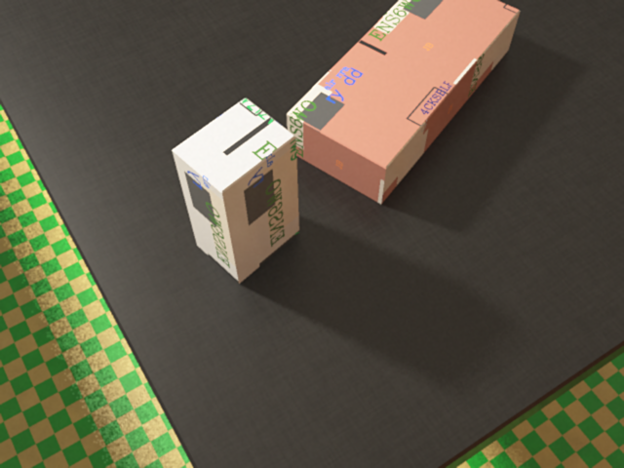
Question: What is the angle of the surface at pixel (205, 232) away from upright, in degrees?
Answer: 0

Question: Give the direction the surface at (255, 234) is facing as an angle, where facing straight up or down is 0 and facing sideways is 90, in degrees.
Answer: 90

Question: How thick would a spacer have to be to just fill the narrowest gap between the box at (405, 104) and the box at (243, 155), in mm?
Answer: 42

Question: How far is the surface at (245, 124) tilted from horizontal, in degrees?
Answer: 0

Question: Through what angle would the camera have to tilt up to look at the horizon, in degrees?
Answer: 57

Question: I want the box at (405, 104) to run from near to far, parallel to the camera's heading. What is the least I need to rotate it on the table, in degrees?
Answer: 36

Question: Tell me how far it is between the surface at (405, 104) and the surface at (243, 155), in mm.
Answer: 135

